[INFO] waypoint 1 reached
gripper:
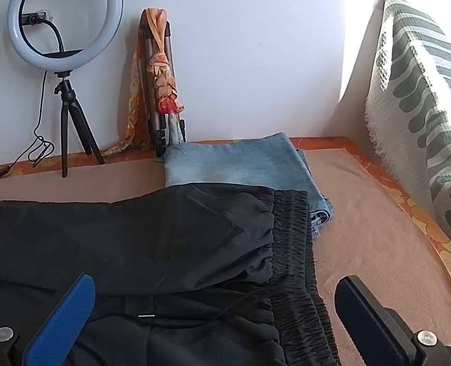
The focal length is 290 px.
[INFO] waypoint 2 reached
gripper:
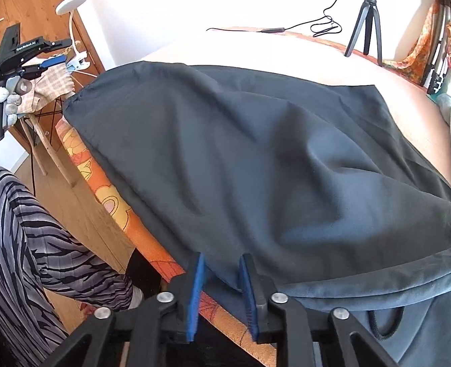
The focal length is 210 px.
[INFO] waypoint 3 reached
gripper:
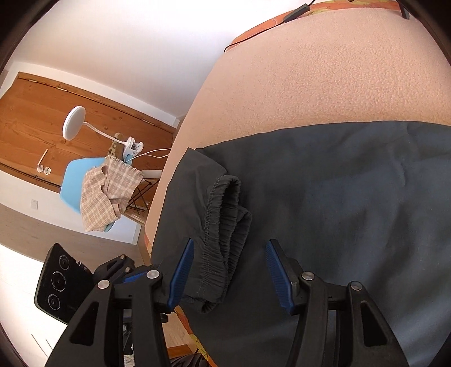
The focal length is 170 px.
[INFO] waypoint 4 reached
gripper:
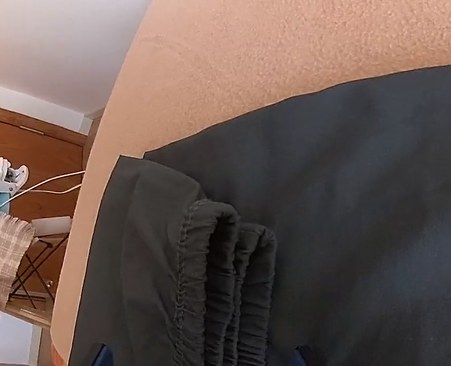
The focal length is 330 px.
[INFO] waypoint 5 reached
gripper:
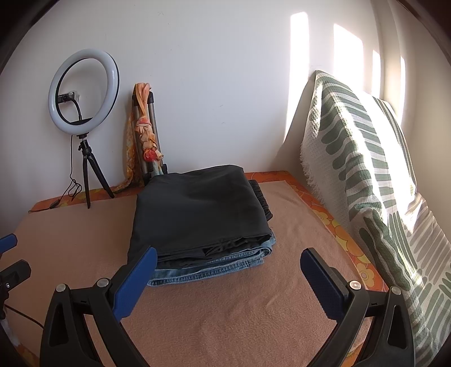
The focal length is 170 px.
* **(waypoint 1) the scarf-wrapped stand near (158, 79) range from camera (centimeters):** 53
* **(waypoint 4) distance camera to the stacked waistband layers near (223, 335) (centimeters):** 13
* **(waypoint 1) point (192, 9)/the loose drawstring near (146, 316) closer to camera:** loose drawstring near (146, 316)
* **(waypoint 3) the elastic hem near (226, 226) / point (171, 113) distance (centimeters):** 162
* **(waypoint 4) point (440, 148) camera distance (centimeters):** 9
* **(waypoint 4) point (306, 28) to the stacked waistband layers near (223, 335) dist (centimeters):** 16
